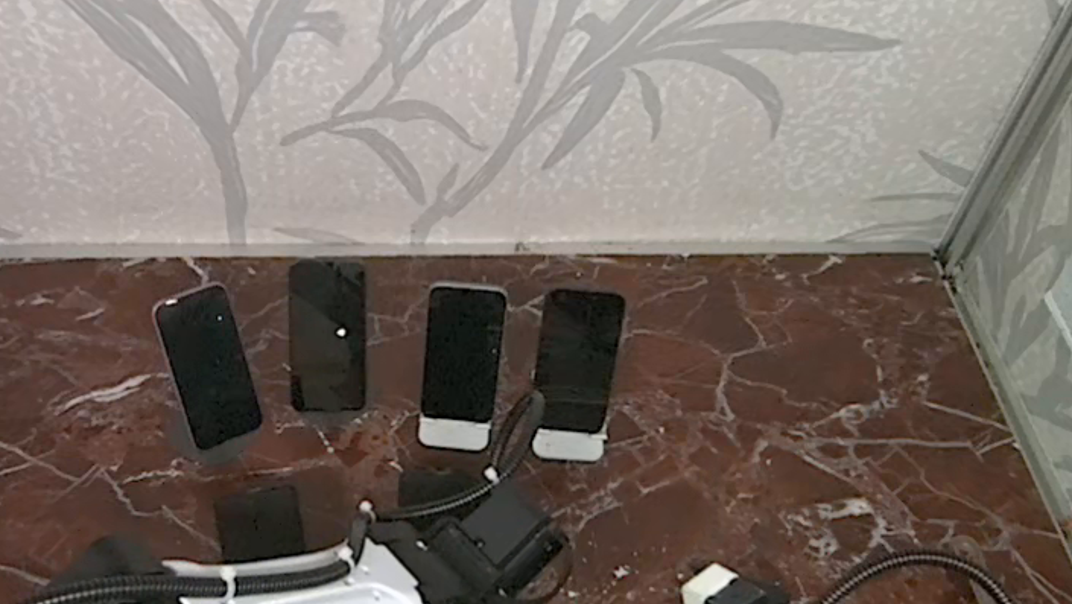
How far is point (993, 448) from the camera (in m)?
1.091
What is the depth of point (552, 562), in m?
0.773
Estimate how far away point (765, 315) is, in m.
1.196
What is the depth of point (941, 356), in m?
1.167
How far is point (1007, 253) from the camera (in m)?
1.212
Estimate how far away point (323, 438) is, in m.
1.091
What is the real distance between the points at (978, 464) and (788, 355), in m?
0.204
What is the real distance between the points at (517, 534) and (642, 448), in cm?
37.6
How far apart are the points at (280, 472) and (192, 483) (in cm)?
8.4
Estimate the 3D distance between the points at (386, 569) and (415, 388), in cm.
39.8
